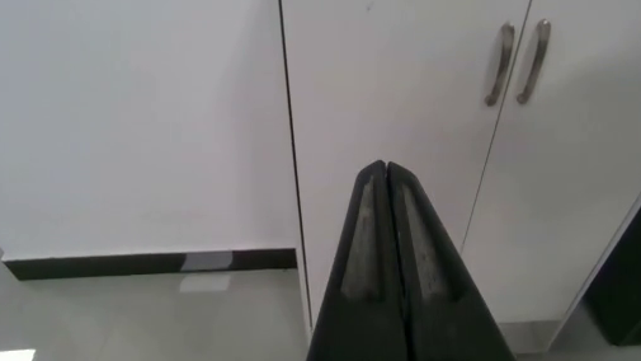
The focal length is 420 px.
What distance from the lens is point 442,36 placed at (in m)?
0.308

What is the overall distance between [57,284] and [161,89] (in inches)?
18.32

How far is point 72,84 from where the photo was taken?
1.721 feet

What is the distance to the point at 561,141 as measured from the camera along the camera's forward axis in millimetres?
370

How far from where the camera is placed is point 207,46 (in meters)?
0.490

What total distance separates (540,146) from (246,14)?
0.335m

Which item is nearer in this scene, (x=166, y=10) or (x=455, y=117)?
(x=455, y=117)

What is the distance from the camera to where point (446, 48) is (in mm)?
314

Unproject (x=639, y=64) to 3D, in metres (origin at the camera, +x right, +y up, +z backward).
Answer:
(0.259, 0.095, -0.318)

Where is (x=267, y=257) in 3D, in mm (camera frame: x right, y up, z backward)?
(-94, -138, -751)

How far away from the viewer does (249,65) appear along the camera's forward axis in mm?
504

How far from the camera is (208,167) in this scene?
0.609 metres

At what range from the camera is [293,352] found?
2.184ft

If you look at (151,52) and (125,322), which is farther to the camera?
(125,322)

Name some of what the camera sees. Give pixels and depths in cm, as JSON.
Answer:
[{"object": "handles", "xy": [503, 64], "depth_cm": 31.8}]

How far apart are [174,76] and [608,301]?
0.726m

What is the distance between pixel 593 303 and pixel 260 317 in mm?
572

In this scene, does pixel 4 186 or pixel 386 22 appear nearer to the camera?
pixel 386 22
